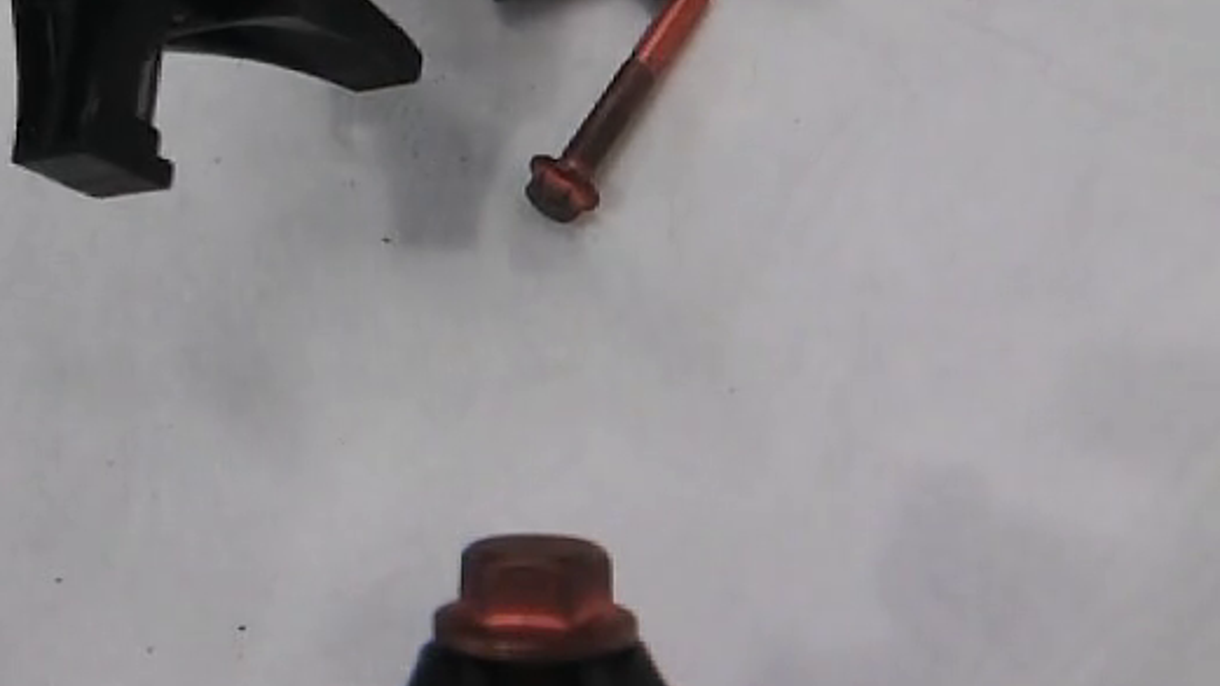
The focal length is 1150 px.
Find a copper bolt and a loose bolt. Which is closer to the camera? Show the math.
Copper bolt: pixel (537, 586), depth ≈ 10.4 cm
Loose bolt: pixel (617, 104), depth ≈ 29.9 cm
Compare the depths: 10.4 < 29.9
Closer: copper bolt
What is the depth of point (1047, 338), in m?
0.29
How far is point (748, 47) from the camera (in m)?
0.31
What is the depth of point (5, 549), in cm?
30.1
